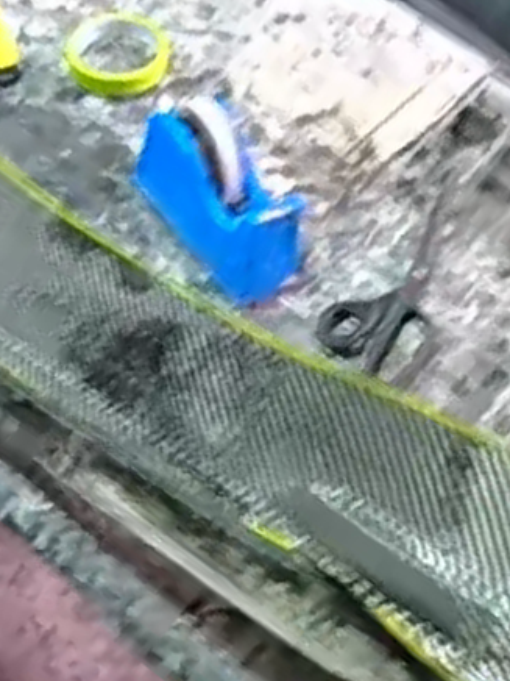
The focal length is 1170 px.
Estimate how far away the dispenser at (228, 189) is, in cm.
94.5
